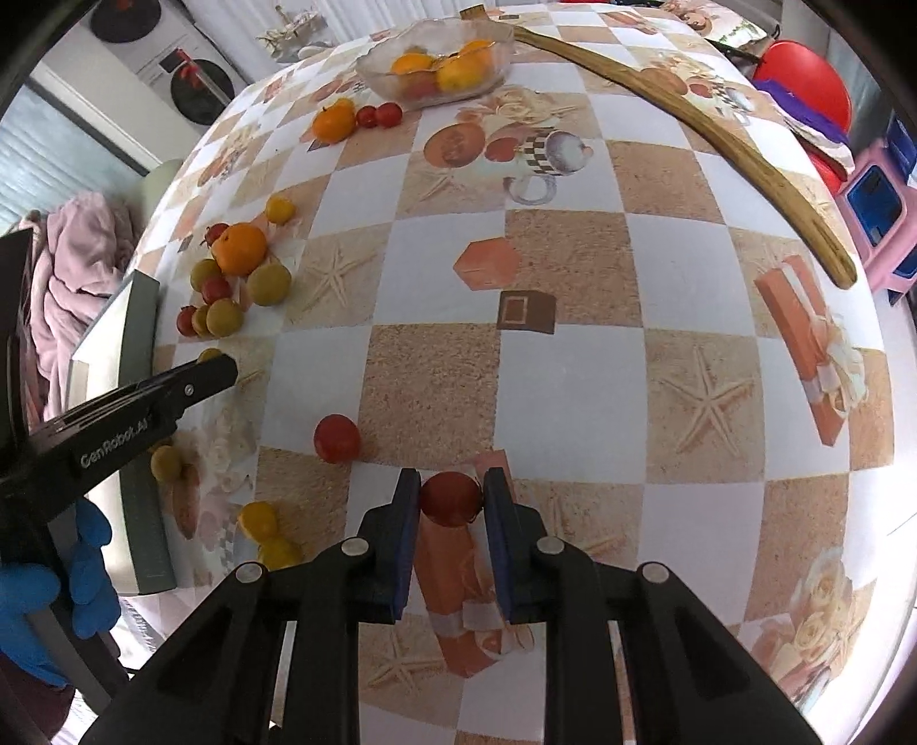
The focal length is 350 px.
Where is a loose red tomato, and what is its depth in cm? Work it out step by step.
Location: (336, 438)
Endpoints: (337, 414), (337, 464)
Apparent size = 464 - 414 = 50 px
Physical size ~ 2.2 cm
Distance from the camera = focal length * physical size / apparent size = 350 * 2.2 / 50 = 15.4 cm
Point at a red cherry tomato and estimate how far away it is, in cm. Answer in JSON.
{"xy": [451, 498], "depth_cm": 11.5}
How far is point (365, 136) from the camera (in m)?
0.22
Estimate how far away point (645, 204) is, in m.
0.15
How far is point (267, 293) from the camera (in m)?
0.18
